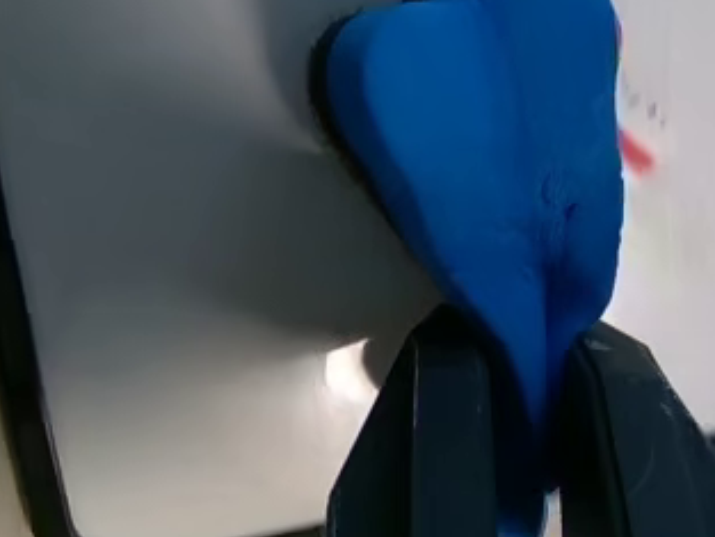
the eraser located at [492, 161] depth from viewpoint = 9.8 cm
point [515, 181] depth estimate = 10.0 cm
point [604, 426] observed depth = 9.2 cm
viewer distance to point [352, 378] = 12.8 cm
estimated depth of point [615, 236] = 10.5 cm
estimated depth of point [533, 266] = 10.3 cm
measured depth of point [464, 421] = 9.2 cm
